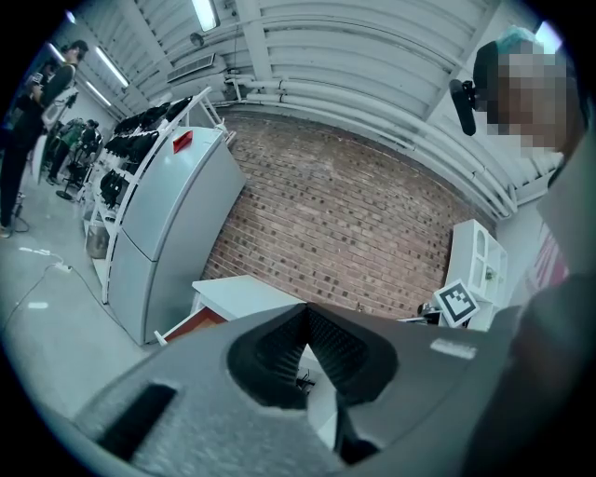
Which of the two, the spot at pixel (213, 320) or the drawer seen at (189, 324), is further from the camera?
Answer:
The spot at pixel (213, 320) is further.
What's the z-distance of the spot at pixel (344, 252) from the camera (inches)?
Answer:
That's 43.5 inches.
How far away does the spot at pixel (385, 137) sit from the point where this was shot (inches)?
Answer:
Depth: 49.9 inches.
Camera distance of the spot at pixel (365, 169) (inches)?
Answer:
49.4 inches, roughly.
